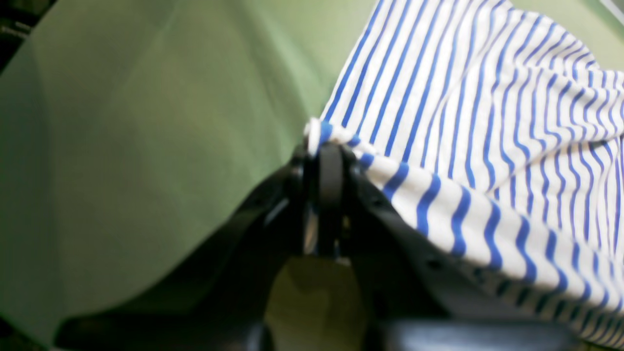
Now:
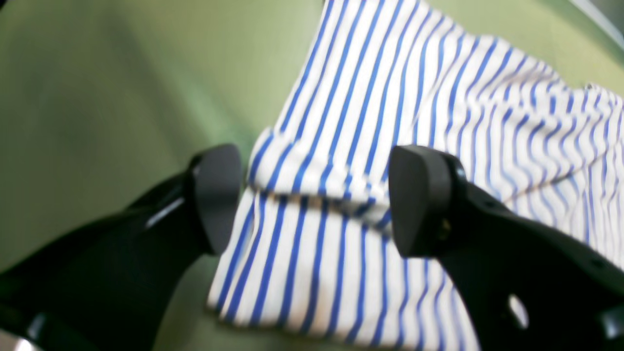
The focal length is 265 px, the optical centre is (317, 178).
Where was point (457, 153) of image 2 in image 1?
[500, 109]
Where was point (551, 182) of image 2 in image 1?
[589, 145]
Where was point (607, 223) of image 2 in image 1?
out of view
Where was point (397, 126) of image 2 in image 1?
[447, 78]
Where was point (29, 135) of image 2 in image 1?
[152, 52]
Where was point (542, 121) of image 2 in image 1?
[582, 90]
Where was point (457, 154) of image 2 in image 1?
[501, 110]
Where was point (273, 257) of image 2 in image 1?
hidden
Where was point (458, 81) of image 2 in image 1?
[507, 45]
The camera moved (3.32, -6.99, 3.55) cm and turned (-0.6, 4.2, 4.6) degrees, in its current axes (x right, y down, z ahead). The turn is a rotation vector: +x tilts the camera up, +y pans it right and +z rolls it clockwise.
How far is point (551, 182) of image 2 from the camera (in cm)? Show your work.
Same point in image 1: (589, 145)
Lens distortion: small
Without the rotation = (589, 145) rotated by (0.6, -4.2, -4.6) degrees = (549, 125)
Shift in y = 125 − 182 = -57 px
Pixels from centre = 125 − 178 = -53 px
Depth = (focal length × move down − pixels from centre × move ahead) ÷ shift = (265 × (-6.99) − (-53) × 3.55) ÷ (-57) = (-1852.35 − (-188.15)) ÷ (-57) = -1664.2 ÷ (-57) = 29.2 cm
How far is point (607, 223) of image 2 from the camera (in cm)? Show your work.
Same point in image 1: out of view, so can't triangulate
Depth by eye ≈ 28.9 cm
